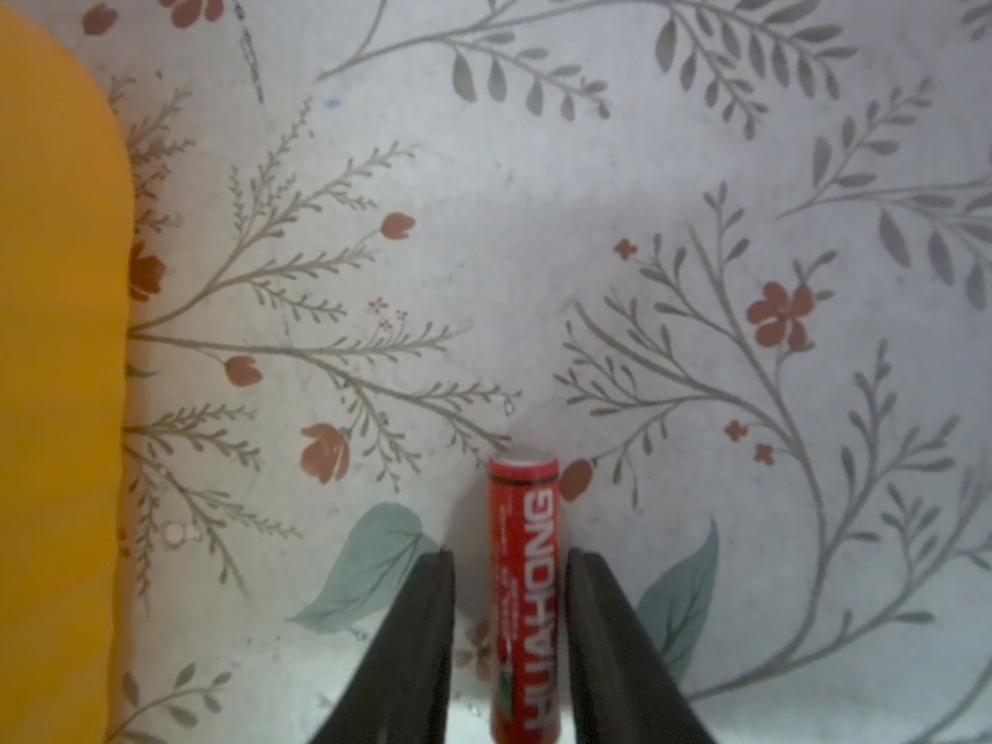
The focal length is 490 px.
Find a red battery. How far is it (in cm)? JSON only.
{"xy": [523, 506], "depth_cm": 8.7}
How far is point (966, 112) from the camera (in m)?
0.096
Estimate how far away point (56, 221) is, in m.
0.081
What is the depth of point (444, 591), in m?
0.088
